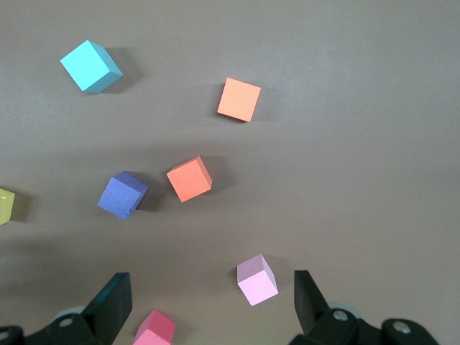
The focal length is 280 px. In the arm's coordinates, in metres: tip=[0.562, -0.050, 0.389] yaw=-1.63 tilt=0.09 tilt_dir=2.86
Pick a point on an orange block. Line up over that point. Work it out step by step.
Orange block: at (240, 95)
Spot straight below the gripper: (227, 163)
Offset right in the picture: about 0.024 m
Offset up in the picture: about 0.126 m
Picture right, in the arm's axes = (cos(yaw), sin(yaw)) = (cos(-1.63), sin(-1.63)) = (-0.059, -0.998)
Picture up, in the arm's axes = (-sin(yaw), cos(yaw)) = (0.998, -0.059)
Move = offset right * picture right + offset up * picture up = 0.024 * (-0.059, -0.998) + 0.126 * (0.998, -0.059) = (0.124, -0.031) m
Target = tip + move = (0.562, -0.050) + (0.124, -0.031) = (0.686, -0.081) m
Distance to move = sqrt(0.124^2 + (-0.031)^2) = 0.128 m
Already lined up (within 0.02 m)? 0.128 >= 0.02, so no
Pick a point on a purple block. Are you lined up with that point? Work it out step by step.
Purple block: at (125, 190)
Spot straight below the gripper: (227, 163)
Offset right in the picture: about -0.184 m
Offset up in the picture: about -0.039 m
Picture right, in the arm's axes = (cos(yaw), sin(yaw)) = (cos(-1.63), sin(-1.63)) = (-0.059, -0.998)
Picture up, in the arm's axes = (-sin(yaw), cos(yaw)) = (0.998, -0.059)
Move = offset right * picture right + offset up * picture up = -0.184 * (-0.059, -0.998) + (-0.039) * (0.998, -0.059) = (-0.028, 0.186) m
Target = tip + move = (0.562, -0.050) + (-0.028, 0.186) = (0.534, 0.136) m
Distance to move = sqrt((-0.028)^2 + 0.186^2) = 0.188 m
Lined up (within 0.02 m)? 0.188 >= 0.02, so no
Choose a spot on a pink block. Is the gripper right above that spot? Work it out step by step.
Pink block: at (254, 274)
Spot straight below the gripper: (227, 163)
Offset right in the picture: about 0.050 m
Offset up in the picture: about -0.207 m
Picture right, in the arm's axes = (cos(yaw), sin(yaw)) = (cos(-1.63), sin(-1.63)) = (-0.059, -0.998)
Picture up, in the arm's axes = (-sin(yaw), cos(yaw)) = (0.998, -0.059)
Move = offset right * picture right + offset up * picture up = 0.050 * (-0.059, -0.998) + (-0.207) * (0.998, -0.059) = (-0.210, -0.038) m
Target = tip + move = (0.562, -0.050) + (-0.210, -0.038) = (0.352, -0.088) m
Distance to move = sqrt((-0.210)^2 + (-0.038)^2) = 0.213 m
Lined up (within 0.02 m)? 0.213 >= 0.02, so no
